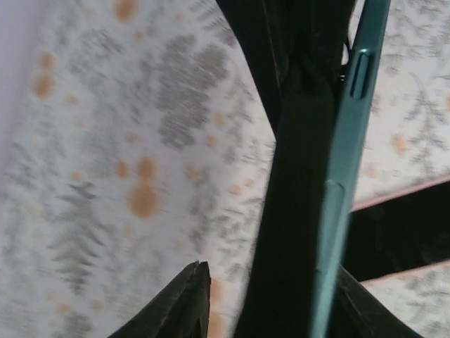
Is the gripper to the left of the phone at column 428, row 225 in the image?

Yes.

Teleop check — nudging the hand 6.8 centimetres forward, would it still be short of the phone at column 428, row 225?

Yes.

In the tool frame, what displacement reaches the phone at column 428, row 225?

15.6 centimetres right; 9.6 centimetres down; 16.4 centimetres forward.

